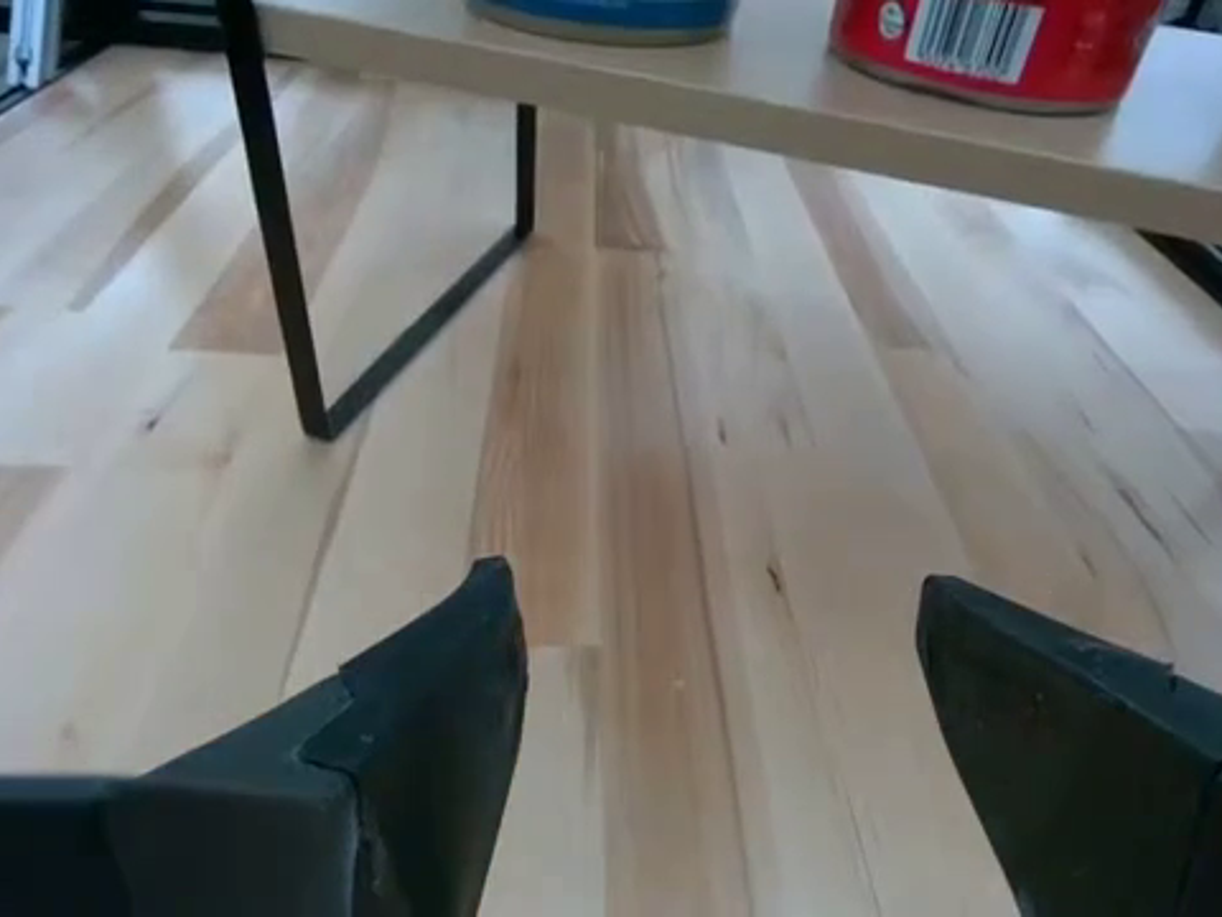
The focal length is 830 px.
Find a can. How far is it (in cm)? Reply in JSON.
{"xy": [1027, 54], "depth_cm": 19.8}
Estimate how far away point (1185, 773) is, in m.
0.06
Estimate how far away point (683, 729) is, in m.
0.23
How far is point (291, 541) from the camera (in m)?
0.27
